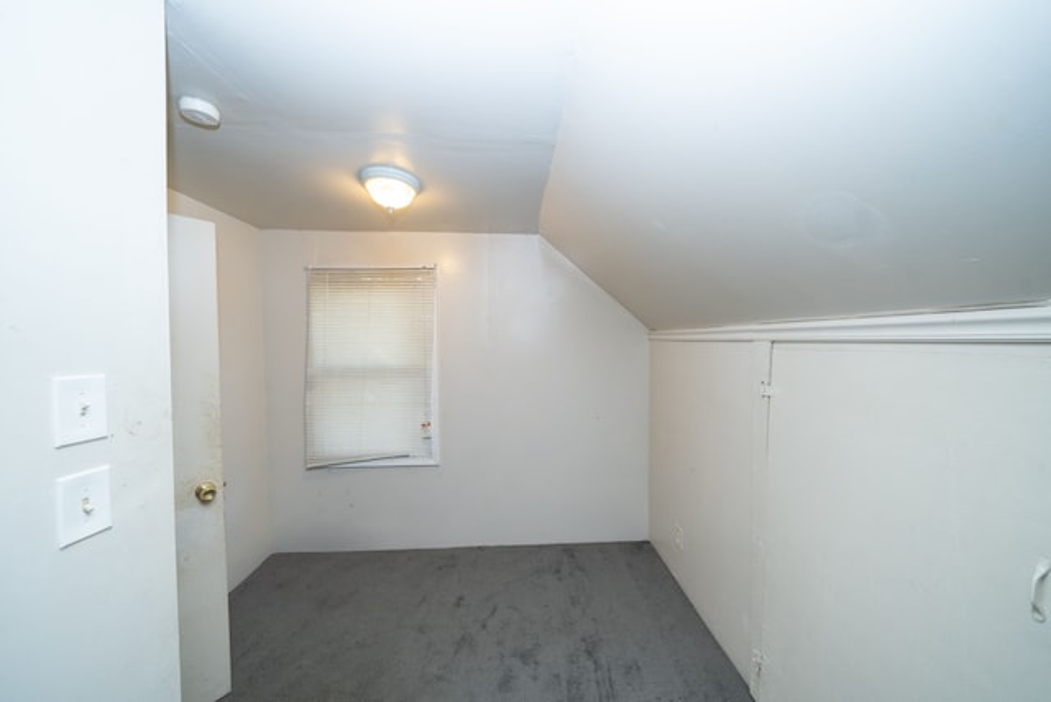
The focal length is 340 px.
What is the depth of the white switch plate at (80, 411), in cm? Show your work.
Endpoints: (80, 374), (80, 443)
Physical size ≈ 13.0 cm
Size in pixels = 443 − 374 = 69 px
Distance from the camera = focal length × physical size / size in pixels = 340 × 13.0 / 69 = 64.1 cm
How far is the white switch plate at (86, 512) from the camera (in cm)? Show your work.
Endpoints: (108, 466), (59, 548)
Physical size ≈ 18.2 cm
Size in pixels = √((108 − 59)² + (548 − 466)²) = 96 px
Distance from the camera = focal length × physical size / size in pixels = 340 × 18.2 / 96 = 64.5 cm
